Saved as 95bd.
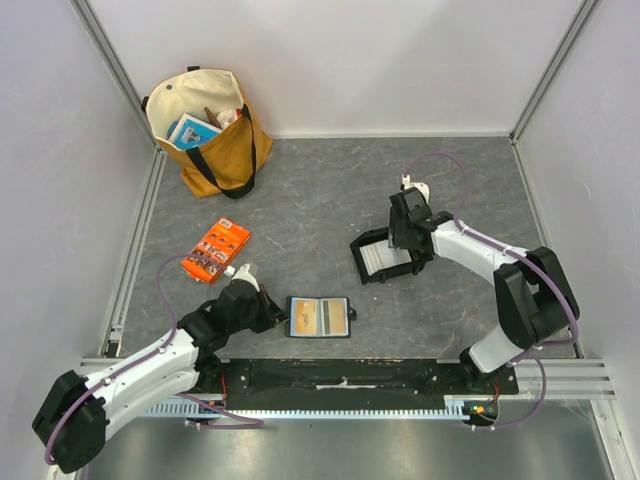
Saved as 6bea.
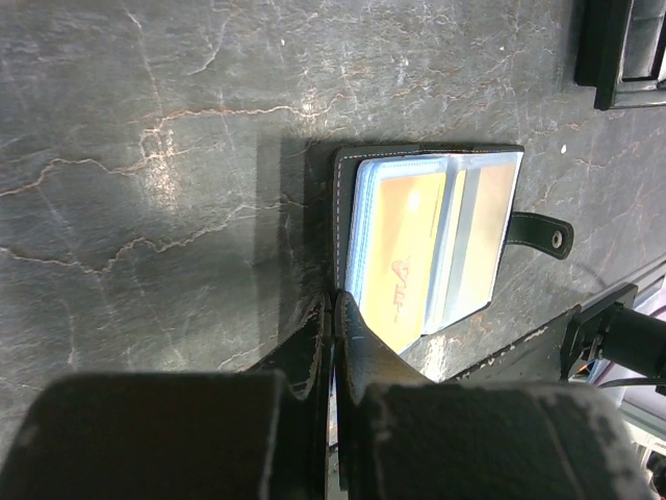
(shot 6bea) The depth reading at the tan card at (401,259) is 18.3 centimetres.
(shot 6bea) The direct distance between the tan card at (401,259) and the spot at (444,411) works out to 15.2 centimetres.
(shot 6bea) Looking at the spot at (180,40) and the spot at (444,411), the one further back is the spot at (180,40).
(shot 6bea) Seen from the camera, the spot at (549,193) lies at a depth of 28.7 centimetres.
